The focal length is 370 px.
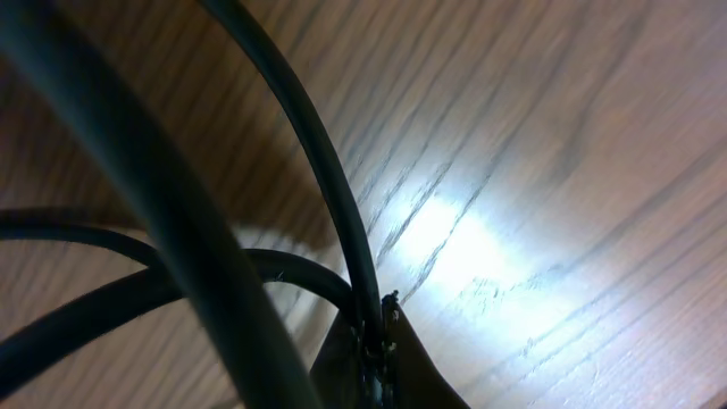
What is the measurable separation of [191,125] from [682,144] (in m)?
0.157

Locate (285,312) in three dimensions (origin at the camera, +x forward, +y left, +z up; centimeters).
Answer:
(12.1, 2.4, -3.6)

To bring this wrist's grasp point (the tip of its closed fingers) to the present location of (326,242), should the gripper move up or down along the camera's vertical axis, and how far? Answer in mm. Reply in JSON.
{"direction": "up", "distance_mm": 23}

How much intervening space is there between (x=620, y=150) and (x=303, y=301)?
0.116 meters

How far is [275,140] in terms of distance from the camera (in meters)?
0.099

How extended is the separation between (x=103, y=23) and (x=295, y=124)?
4.7 centimetres

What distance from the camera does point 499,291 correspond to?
135 millimetres

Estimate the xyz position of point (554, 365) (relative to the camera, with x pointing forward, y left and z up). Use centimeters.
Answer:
(16.0, -8.5, -7.1)

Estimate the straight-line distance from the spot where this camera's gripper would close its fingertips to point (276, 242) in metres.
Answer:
0.037

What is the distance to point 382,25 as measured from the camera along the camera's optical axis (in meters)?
0.093

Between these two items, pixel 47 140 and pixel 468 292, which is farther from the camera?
pixel 468 292

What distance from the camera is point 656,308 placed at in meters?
0.158

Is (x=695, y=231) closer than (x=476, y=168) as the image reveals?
No

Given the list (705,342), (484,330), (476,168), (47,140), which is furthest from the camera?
(705,342)

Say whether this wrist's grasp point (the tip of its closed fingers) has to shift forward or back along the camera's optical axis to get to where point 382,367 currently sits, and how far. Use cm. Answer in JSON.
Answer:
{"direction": "back", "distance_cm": 3.1}

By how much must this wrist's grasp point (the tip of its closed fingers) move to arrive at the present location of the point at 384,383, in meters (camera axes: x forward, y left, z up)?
(-0.035, -0.004, 0.005)

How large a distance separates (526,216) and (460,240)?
0.024m

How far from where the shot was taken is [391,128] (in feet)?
0.340

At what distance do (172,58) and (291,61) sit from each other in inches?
1.10

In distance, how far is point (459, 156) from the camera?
11.1cm

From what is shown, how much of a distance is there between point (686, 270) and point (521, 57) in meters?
0.125

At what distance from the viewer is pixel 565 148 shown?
117 millimetres

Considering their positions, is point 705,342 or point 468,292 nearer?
point 468,292

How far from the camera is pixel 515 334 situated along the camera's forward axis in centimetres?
14.7

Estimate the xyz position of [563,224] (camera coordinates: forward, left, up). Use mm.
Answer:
(129, -72, -8)

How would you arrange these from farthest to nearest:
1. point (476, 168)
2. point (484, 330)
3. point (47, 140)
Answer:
point (484, 330)
point (476, 168)
point (47, 140)

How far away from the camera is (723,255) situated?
152 mm
